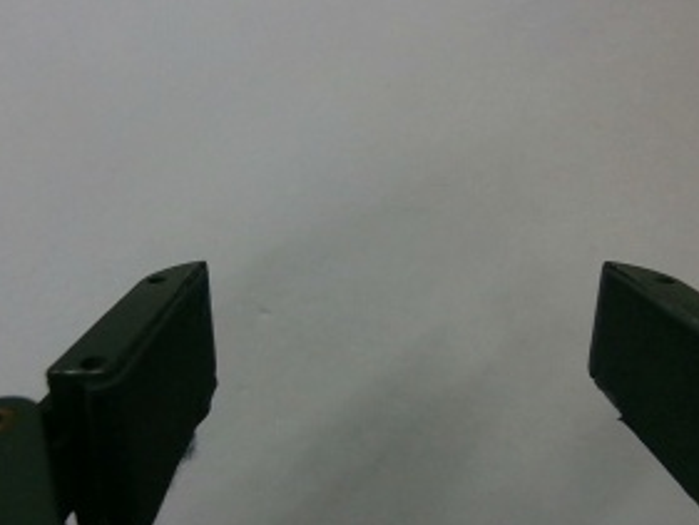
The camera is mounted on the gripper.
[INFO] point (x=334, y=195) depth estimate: 0.178 metres
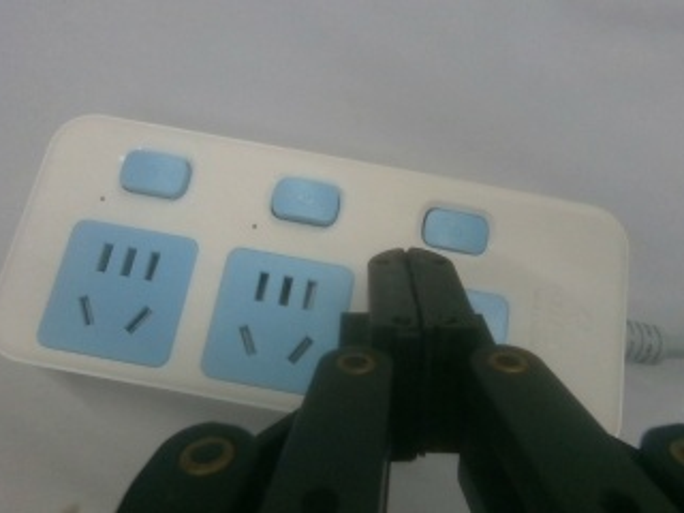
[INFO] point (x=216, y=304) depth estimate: 0.122 metres
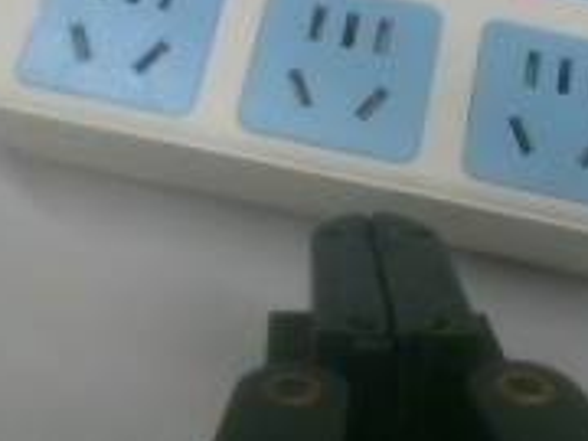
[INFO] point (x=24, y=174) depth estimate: 0.158 metres
